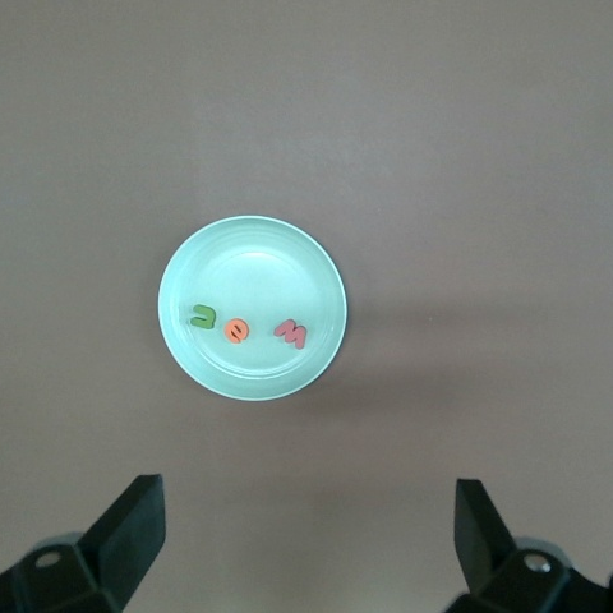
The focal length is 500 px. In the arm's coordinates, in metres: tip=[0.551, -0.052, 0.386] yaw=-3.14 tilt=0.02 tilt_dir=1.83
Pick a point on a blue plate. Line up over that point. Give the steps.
Blue plate: pixel (250, 293)
Spot straight below the gripper: (331, 316)
Error right in the image ≈ -0.087 m
Error up in the image ≈ 0.025 m
Image right, in the arm's axes = (cos(yaw), sin(yaw)) = (cos(-3.14), sin(-3.14)) = (-1.000, -0.002)
Image up, in the arm's axes = (-sin(yaw), cos(yaw)) = (0.002, -1.000)
Move = error right × image right + error up × image up = -0.087 × (-1.000, -0.002) + 0.025 × (0.002, -1.000) = (0.087, -0.025) m
Goal = tip + move = (0.551, -0.052) + (0.087, -0.025) = (0.638, -0.077) m
Length of the move = √(0.087² + (-0.025)²) = 0.091 m
Lined up to begin with (within 0.02 m)? 0.091 ≥ 0.02, so no
